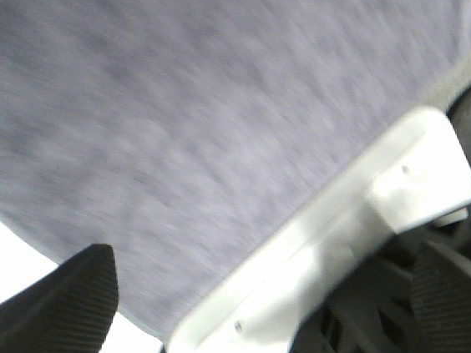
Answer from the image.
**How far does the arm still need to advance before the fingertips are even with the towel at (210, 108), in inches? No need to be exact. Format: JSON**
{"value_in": 5}

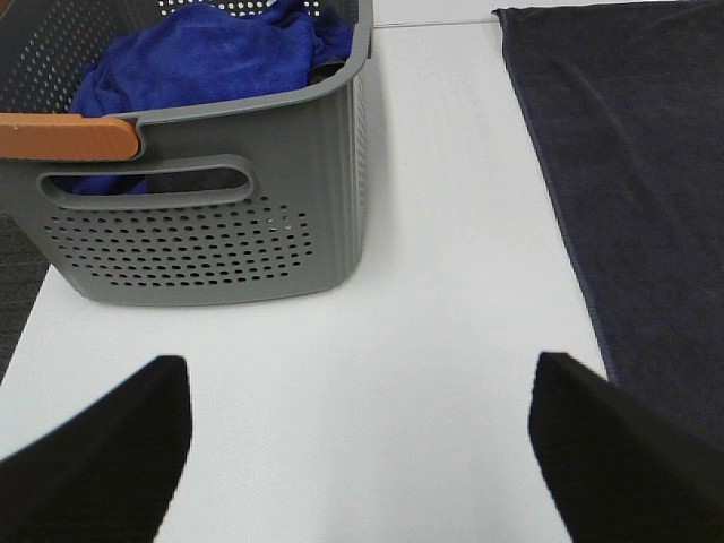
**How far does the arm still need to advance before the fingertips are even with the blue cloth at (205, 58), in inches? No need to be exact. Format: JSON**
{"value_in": 15}

